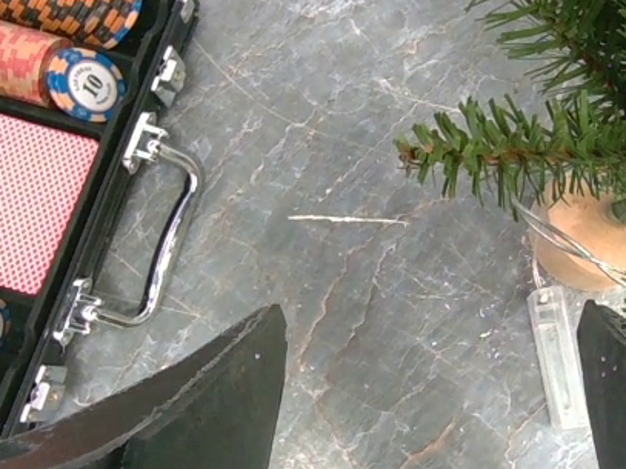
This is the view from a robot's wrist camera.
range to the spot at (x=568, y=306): 35.7 cm
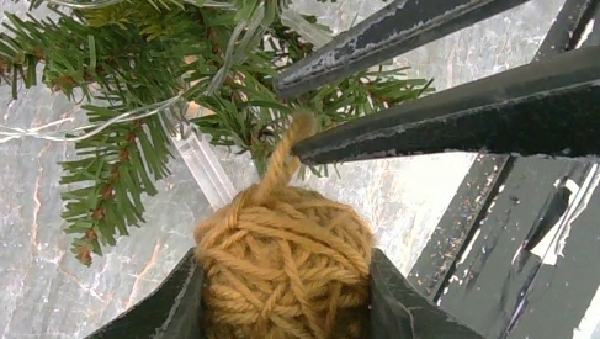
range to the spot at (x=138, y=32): 17.6 cm
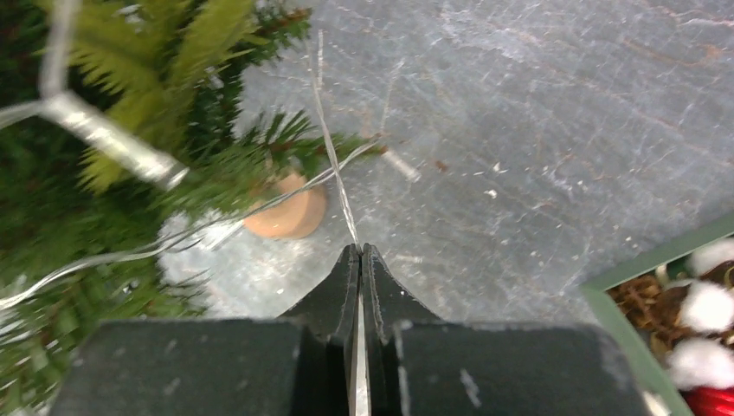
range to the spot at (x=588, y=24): 34.3 cm
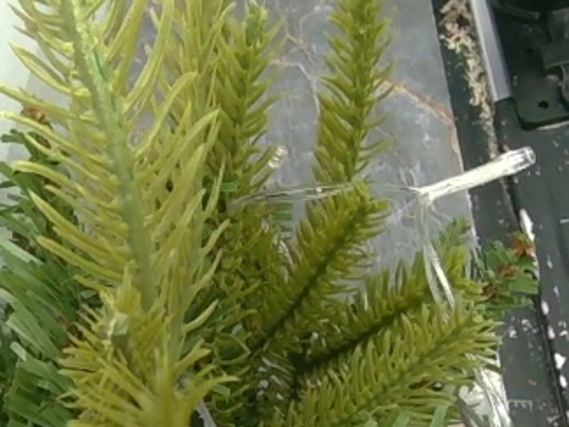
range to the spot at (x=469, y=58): 55.4 cm
